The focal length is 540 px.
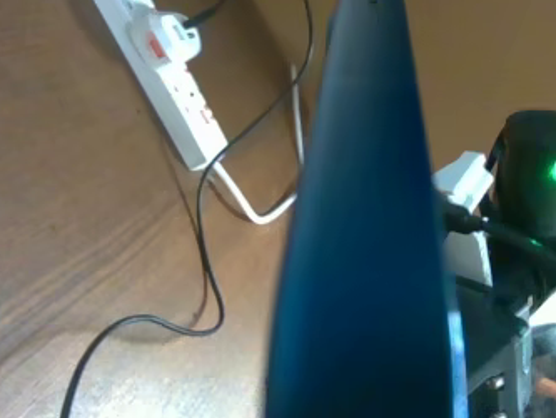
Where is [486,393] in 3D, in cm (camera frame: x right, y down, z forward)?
(9.7, 8.6, 24.1)

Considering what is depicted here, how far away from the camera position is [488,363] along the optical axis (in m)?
0.230

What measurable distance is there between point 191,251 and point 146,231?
0.058 metres

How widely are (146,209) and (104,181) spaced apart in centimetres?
4.7

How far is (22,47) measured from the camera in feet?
1.479

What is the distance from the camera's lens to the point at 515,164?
0.931 feet

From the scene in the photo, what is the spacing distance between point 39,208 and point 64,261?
1.61 inches

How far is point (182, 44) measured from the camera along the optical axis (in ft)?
1.769

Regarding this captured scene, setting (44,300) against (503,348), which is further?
(44,300)

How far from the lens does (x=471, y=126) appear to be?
832mm

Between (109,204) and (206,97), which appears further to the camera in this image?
(206,97)

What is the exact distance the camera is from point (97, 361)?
1.345 ft

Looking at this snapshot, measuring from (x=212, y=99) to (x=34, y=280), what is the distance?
342 millimetres

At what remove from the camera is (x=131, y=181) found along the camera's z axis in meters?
0.501

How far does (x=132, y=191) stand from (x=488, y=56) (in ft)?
1.863

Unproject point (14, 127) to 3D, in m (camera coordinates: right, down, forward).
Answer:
(-0.183, -0.058, 0.419)

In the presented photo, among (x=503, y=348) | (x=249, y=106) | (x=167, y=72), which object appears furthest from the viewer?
(x=249, y=106)

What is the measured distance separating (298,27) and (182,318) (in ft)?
1.857

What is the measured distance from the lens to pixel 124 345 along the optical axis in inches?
17.09

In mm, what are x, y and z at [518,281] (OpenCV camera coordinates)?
(135, 41, 287)

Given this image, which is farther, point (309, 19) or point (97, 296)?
point (309, 19)

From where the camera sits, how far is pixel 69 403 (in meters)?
0.380

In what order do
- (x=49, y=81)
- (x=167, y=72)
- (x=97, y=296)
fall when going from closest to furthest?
(x=97, y=296) < (x=49, y=81) < (x=167, y=72)
